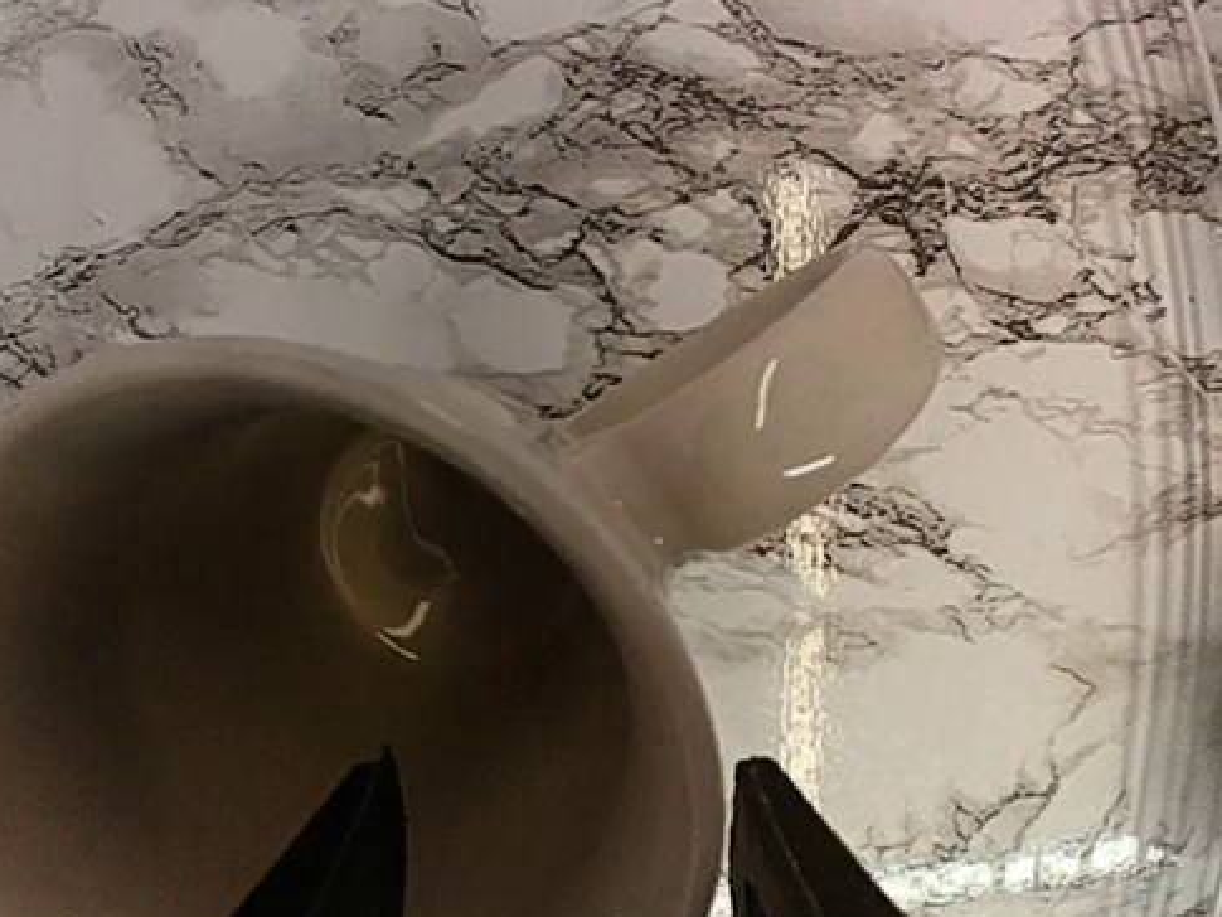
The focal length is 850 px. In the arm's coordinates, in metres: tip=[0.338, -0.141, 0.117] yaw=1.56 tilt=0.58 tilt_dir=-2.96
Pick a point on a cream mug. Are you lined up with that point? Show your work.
Cream mug: pixel (147, 706)
Spot straight below the gripper: (624, 636)
Offset right in the picture ~ -0.066 m
Offset up in the picture ~ 0.004 m
Picture right, in the arm's axes = (cos(yaw), sin(yaw)) = (cos(1.56), sin(1.56)) = (0.011, 1.000)
Picture up, in the arm's axes = (-sin(yaw), cos(yaw)) = (-1.000, 0.011)
Move = offset right * picture right + offset up * picture up = -0.066 * (0.011, 1.000) + 0.004 * (-1.000, 0.011) = (-0.005, -0.066) m
Goal = tip + move = (0.338, -0.141) + (-0.005, -0.066) = (0.333, -0.207) m
Distance to move = sqrt((-0.005)**2 + (-0.066)**2) = 0.066 m
Lined up (within 0.02 m)? 0.066 >= 0.02, so no
